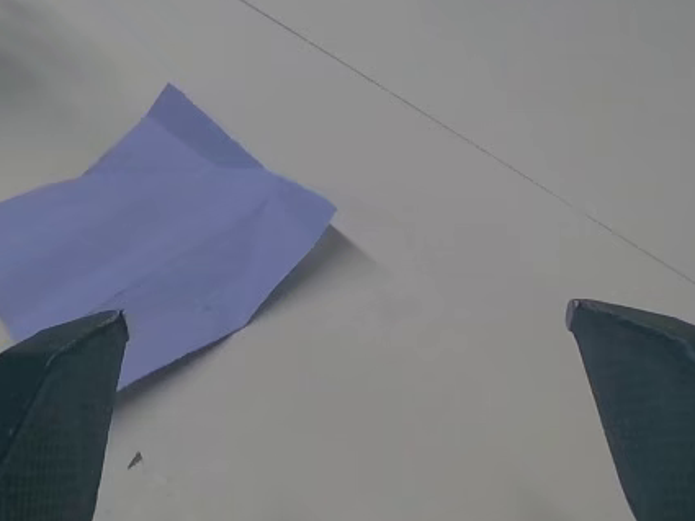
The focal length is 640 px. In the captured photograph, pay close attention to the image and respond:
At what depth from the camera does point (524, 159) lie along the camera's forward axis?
0.310 m

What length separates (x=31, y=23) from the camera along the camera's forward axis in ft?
1.340

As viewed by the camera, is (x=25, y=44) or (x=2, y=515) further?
(x=25, y=44)

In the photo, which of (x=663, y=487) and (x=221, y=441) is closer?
(x=663, y=487)

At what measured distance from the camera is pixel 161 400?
21.7 centimetres

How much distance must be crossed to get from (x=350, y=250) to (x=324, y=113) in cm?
10.1

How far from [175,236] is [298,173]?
0.068m

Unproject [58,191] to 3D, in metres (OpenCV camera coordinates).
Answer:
(-0.134, -0.032, 0.286)

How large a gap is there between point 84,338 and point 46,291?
0.186 metres

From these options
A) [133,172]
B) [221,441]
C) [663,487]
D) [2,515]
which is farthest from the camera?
[133,172]

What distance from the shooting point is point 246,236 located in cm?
26.5

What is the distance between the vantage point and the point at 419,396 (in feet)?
0.719

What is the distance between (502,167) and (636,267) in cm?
7.6

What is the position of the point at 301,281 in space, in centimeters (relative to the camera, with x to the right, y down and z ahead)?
(-1.9, 0.8, 25.5)

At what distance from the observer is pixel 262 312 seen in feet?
0.801

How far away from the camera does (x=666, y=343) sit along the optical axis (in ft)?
0.264

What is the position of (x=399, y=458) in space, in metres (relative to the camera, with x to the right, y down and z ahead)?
(0.016, 0.062, 0.202)

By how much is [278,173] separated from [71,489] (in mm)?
238

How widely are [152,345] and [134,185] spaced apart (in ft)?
0.305

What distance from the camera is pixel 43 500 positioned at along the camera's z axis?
2.61 inches

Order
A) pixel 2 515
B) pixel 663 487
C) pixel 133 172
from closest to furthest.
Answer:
1. pixel 2 515
2. pixel 663 487
3. pixel 133 172

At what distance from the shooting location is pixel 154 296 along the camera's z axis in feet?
0.804

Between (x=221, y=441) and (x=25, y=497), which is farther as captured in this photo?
(x=221, y=441)
